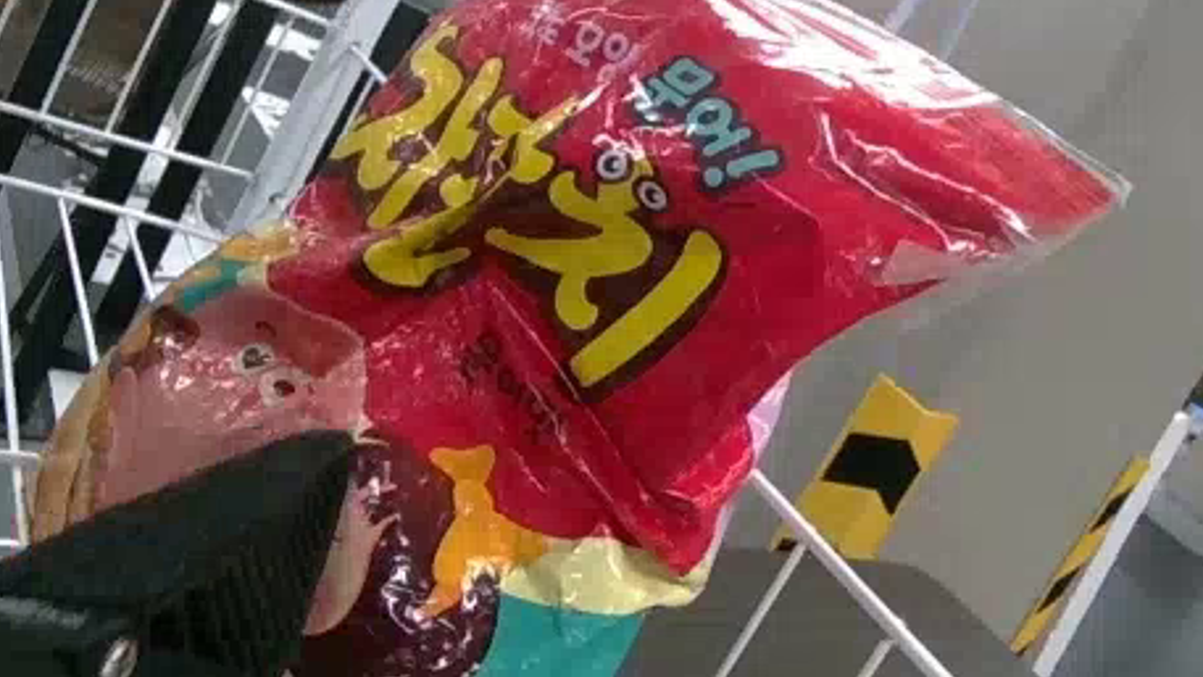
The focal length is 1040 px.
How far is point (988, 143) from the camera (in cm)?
18.9
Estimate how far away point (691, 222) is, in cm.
18.2
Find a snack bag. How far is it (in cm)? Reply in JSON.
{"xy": [640, 172], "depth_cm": 18.5}
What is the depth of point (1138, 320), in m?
1.65
